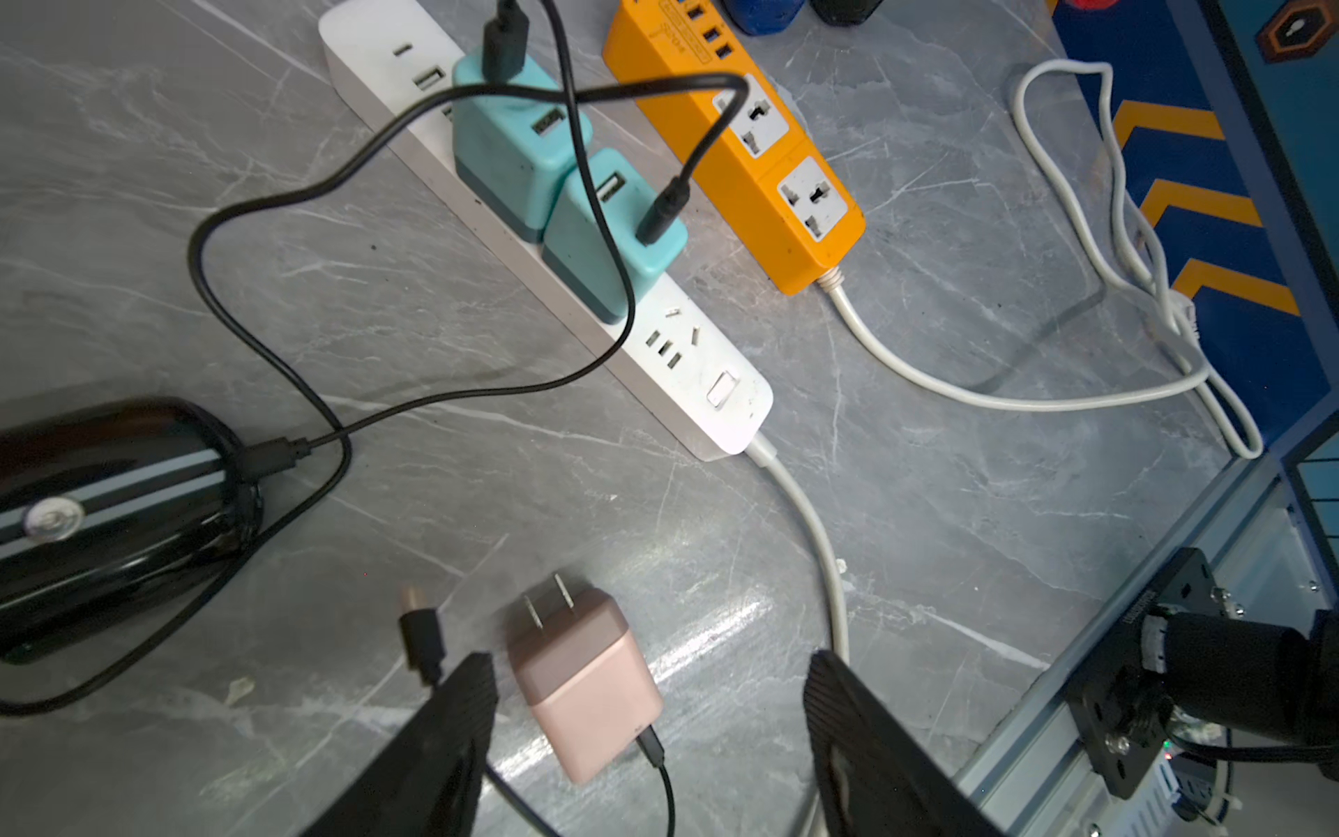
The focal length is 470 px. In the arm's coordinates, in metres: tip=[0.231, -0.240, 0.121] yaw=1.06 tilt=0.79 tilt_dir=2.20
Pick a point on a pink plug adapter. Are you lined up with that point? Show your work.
Pink plug adapter: at (579, 664)
Where the gripper would land if lowered straight down: (560, 608)
Error right in the picture ≈ 0.004 m
Error up in the picture ≈ -0.016 m
Picture right, in the arm's axes = (cos(yaw), sin(yaw)) = (cos(1.06), sin(1.06)) = (0.489, 0.872)
Picture up, in the arm's axes = (-sin(yaw), cos(yaw)) = (-0.872, 0.489)
Move = error right * picture right + error up * picture up = 0.004 * (0.489, 0.872) + (-0.016) * (-0.872, 0.489) = (0.016, -0.004) m
Target = tip + move = (0.231, -0.240) + (0.016, -0.004) = (0.247, -0.244) m
Distance to move = sqrt(0.016^2 + (-0.004)^2) = 0.016 m
Lined up (within 0.02 m)? 0.016 < 0.02, so yes
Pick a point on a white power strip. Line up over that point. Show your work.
White power strip: at (392, 54)
Where the gripper would land if lowered straight down: (560, 608)
Error right in the picture ≈ -0.075 m
Error up in the picture ≈ 0.192 m
Picture right, in the arm's axes = (cos(yaw), sin(yaw)) = (cos(1.06), sin(1.06)) = (0.489, 0.872)
Picture up, in the arm's axes = (-sin(yaw), cos(yaw)) = (-0.872, 0.489)
Move = error right * picture right + error up * picture up = -0.075 * (0.489, 0.872) + 0.192 * (-0.872, 0.489) = (-0.204, 0.028) m
Target = tip + move = (0.231, -0.240) + (-0.204, 0.028) = (0.027, -0.212) m
Distance to move = sqrt((-0.204)^2 + 0.028^2) = 0.206 m
Lined up before the move (within 0.02 m)? 0.206 >= 0.02, so no
